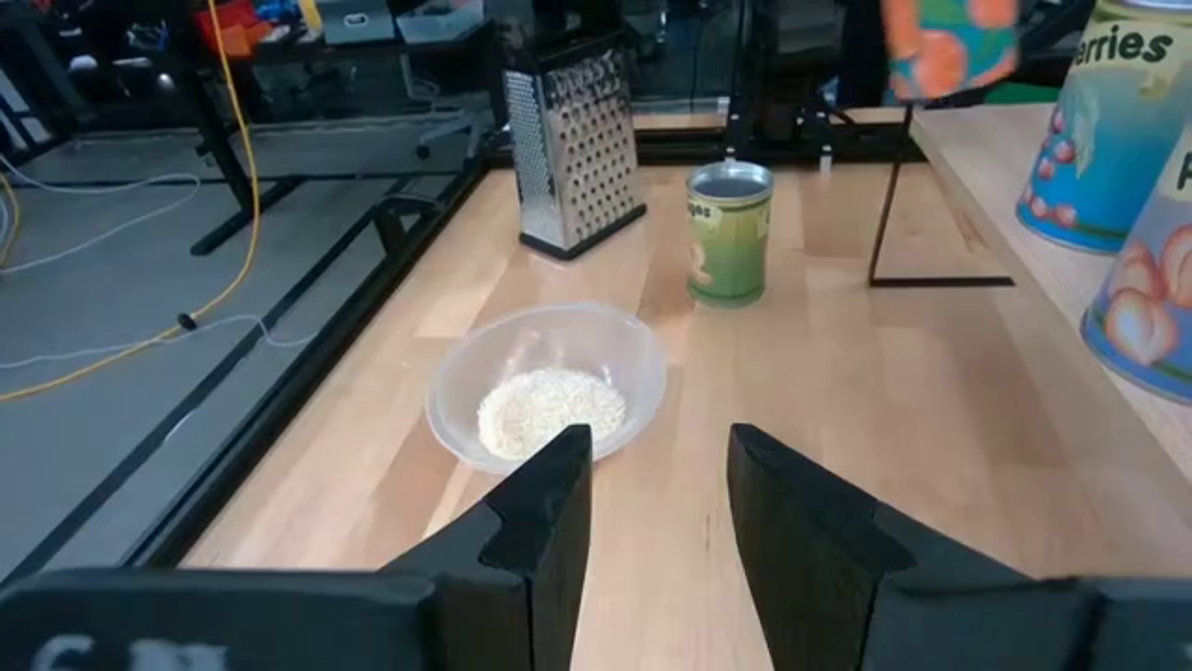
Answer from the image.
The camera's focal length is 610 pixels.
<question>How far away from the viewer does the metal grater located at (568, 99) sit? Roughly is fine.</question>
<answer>21 in</answer>
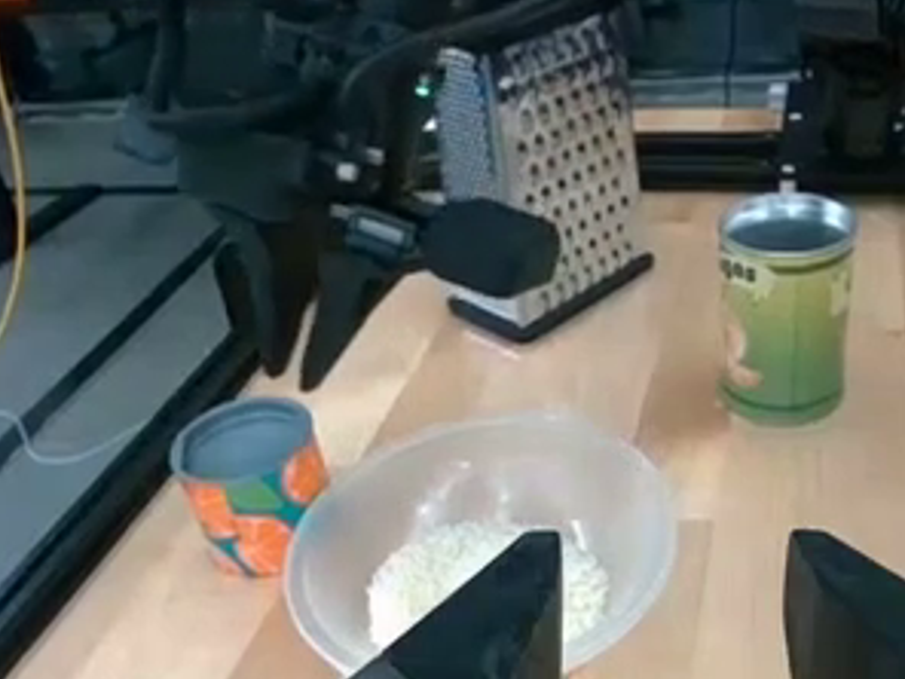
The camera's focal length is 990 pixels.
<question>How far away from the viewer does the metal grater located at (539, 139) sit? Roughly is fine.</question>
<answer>22 in</answer>
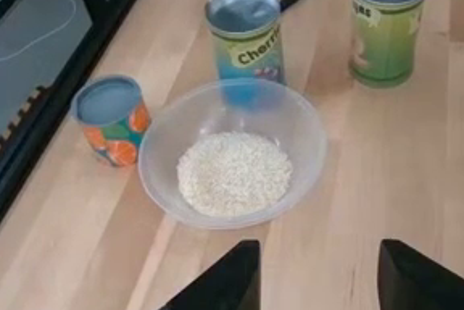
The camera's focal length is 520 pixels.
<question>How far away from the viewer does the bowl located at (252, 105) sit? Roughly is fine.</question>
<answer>19 in</answer>
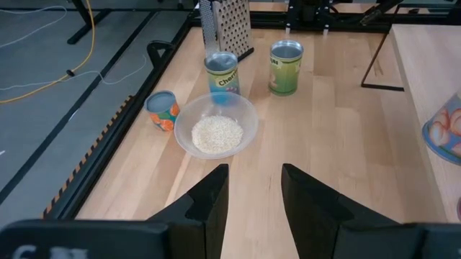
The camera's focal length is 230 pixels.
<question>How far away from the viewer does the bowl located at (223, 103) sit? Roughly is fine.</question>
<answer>19 in</answer>
